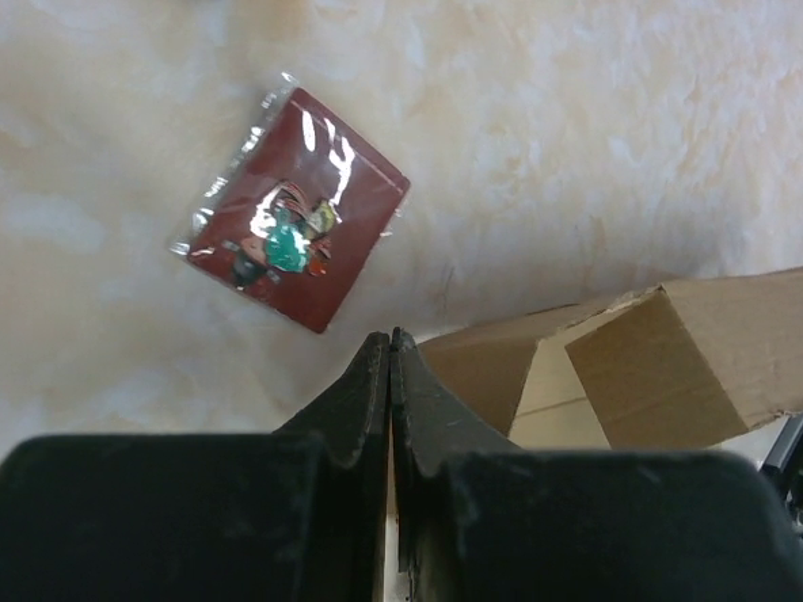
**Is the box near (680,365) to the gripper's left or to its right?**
right

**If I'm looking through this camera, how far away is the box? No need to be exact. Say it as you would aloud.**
one hundred sixty-one millimetres

